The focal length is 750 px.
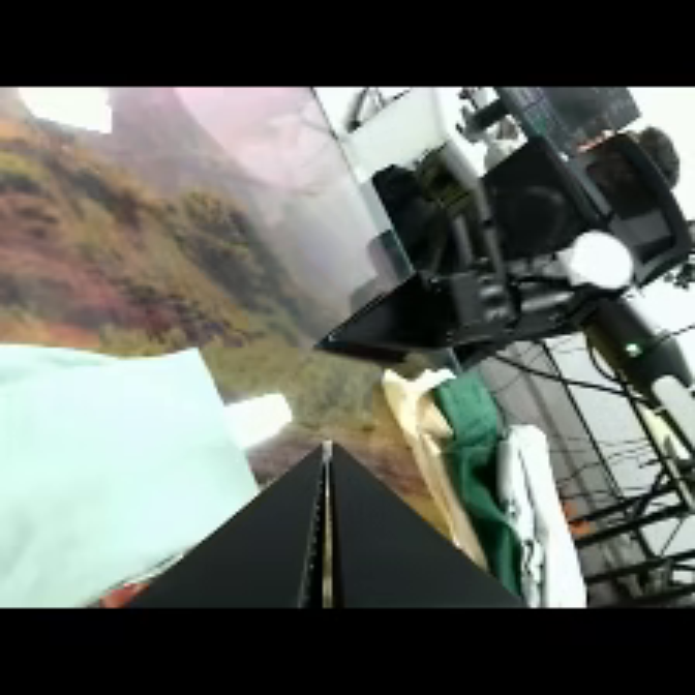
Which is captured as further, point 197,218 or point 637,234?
point 637,234

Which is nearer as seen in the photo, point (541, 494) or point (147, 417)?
point (147, 417)

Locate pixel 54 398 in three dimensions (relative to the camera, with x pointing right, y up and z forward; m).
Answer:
(-0.194, -0.028, 0.536)

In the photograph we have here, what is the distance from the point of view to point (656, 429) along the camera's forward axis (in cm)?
285.7

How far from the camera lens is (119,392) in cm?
59.2

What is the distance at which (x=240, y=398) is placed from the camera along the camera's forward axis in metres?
0.73

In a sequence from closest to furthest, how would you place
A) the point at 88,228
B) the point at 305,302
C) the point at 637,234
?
1. the point at 88,228
2. the point at 305,302
3. the point at 637,234

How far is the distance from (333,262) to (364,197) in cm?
27.8

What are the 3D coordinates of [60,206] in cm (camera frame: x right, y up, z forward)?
(-22.5, 13.1, 63.5)

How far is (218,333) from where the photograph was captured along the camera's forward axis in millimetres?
750

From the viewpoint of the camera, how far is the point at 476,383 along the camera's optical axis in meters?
1.10

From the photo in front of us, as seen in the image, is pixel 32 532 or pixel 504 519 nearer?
pixel 32 532

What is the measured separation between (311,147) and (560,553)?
70.8 cm

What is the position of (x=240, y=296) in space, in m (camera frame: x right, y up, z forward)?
(-0.091, 0.069, 0.813)

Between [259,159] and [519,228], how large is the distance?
36.88 inches

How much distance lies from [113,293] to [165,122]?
0.29 meters

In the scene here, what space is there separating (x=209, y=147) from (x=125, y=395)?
420 millimetres

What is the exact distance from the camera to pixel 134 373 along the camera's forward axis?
0.61m

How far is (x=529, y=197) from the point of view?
171.3cm

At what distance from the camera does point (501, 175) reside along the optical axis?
1726 mm

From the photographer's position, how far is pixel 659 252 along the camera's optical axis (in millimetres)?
1715

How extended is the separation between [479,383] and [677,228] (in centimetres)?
86.4

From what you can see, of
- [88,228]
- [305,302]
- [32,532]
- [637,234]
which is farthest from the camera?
[637,234]
